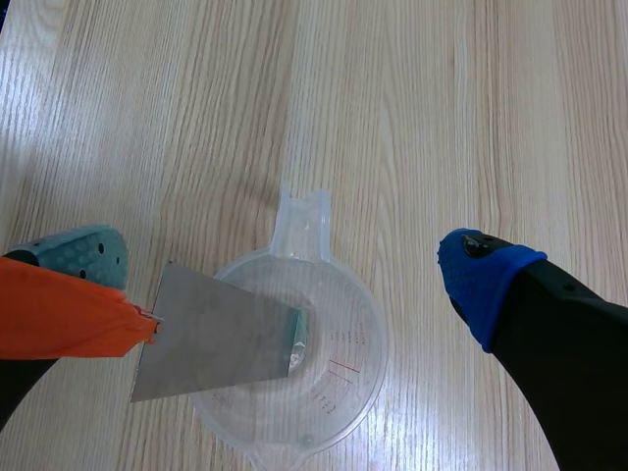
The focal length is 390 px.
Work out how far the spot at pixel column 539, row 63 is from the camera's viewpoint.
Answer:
35.6 centimeters
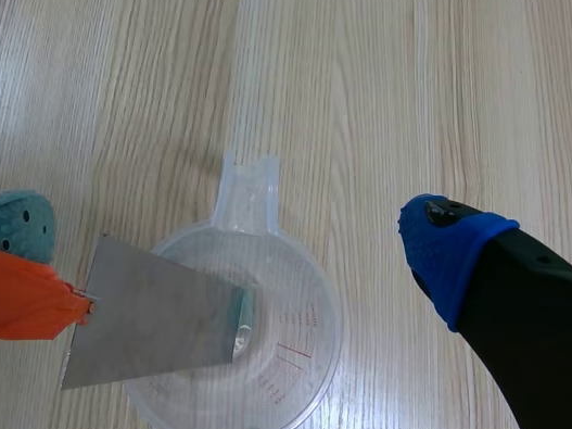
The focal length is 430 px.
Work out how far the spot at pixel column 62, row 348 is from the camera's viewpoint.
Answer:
24.1 centimeters
